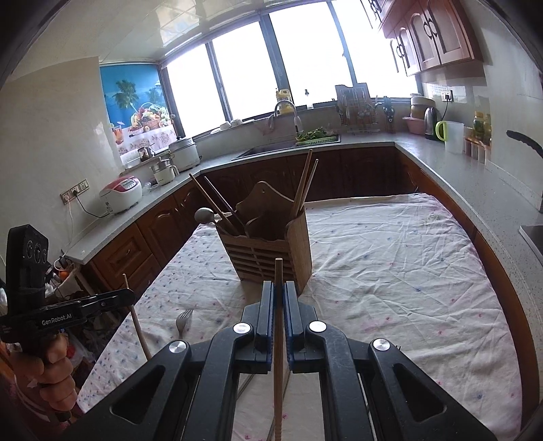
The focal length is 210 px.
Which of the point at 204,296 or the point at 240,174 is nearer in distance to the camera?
the point at 204,296

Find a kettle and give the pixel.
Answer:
[430,122]

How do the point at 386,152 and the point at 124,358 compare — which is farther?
the point at 386,152

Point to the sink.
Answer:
(268,149)

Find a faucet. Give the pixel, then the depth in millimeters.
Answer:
(297, 123), 1531 millimeters

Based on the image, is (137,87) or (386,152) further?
(137,87)

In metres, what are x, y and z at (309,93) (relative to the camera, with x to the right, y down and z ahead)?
(0.295, -1.236, 1.545)

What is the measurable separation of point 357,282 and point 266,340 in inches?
12.63

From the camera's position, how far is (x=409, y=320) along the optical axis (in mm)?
252

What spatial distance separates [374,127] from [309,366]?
1716 mm

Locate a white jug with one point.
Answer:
(451, 136)

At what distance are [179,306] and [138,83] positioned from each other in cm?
238.3

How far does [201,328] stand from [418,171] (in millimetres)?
953

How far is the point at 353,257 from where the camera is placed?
1.335 ft

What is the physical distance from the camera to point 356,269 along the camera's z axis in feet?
1.233

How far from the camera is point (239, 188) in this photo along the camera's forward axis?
154.2cm

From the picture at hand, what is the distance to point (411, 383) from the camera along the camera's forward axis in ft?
0.137

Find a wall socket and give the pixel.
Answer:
[75, 192]

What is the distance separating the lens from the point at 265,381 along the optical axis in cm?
23.5

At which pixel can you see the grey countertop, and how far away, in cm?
(438,163), 61.8 cm

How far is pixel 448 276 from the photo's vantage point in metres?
0.283

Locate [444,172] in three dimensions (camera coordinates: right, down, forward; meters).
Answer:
(0.592, -0.212, 0.534)

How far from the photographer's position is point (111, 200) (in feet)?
3.504
